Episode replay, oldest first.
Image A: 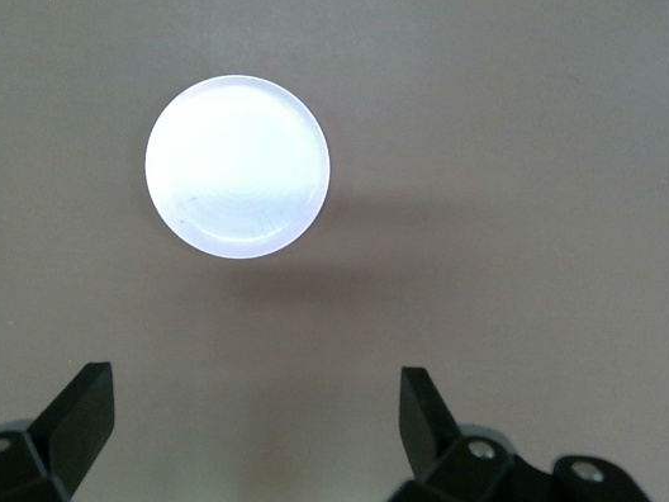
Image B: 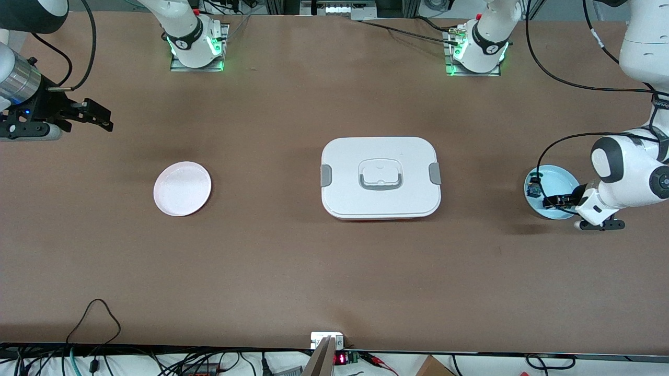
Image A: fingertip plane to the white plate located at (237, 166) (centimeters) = 35.1
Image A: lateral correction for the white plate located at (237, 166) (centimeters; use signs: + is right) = -4.3
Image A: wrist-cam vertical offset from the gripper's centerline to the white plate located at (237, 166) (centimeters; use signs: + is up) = +5.4
